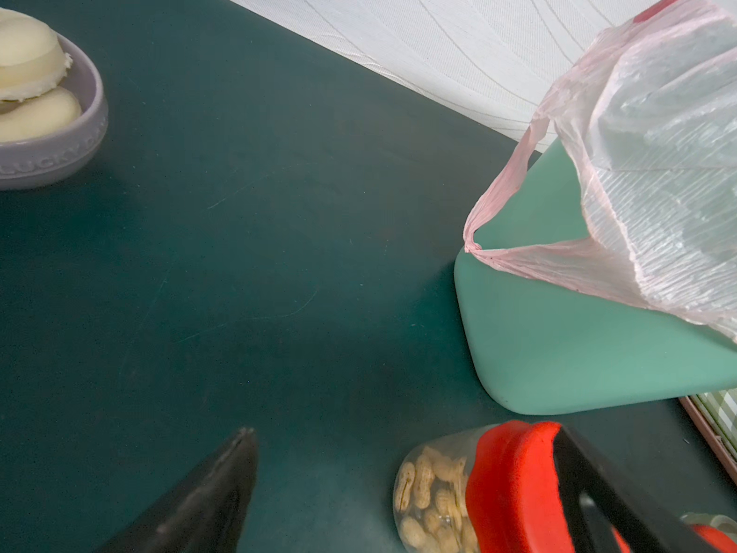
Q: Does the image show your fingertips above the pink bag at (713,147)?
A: No
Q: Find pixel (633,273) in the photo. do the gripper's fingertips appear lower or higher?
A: Lower
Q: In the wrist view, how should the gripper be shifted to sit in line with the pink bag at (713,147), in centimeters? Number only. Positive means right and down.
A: (+12.9, -7.2)
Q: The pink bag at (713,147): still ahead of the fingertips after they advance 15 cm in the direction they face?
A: No
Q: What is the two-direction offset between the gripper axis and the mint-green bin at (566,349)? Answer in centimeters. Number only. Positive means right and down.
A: (+11.3, +5.7)
